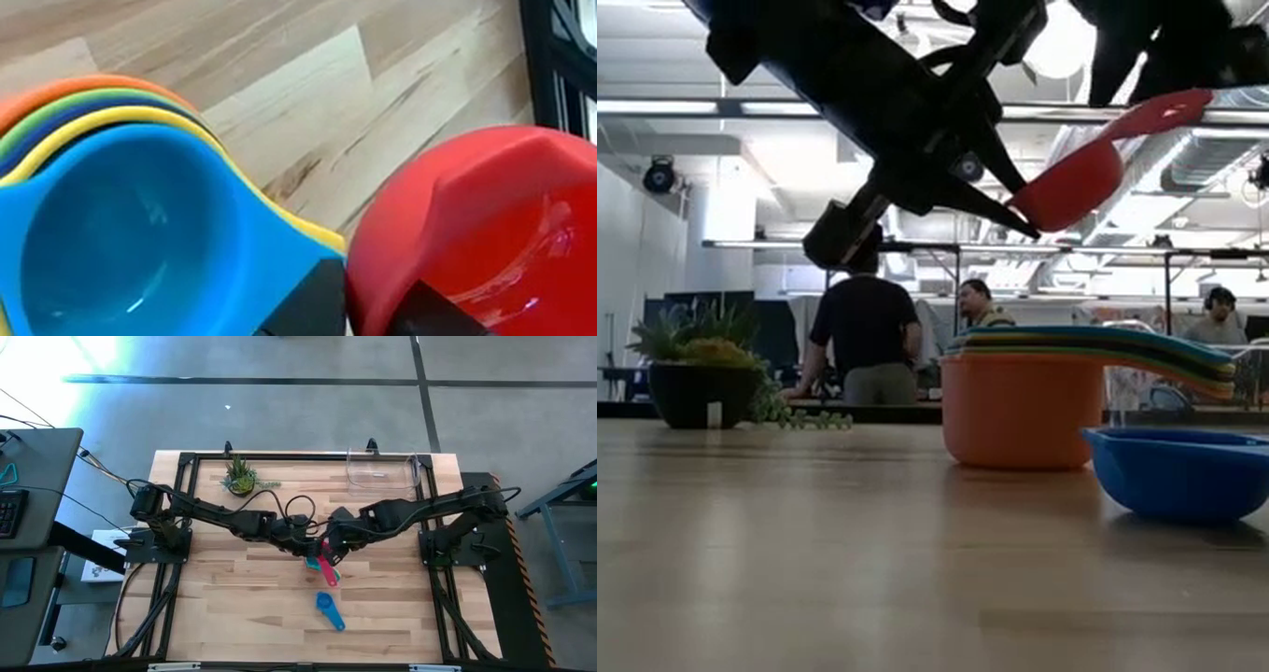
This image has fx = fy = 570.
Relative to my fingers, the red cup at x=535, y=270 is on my right.
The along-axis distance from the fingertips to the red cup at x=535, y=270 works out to 1 centimeter.
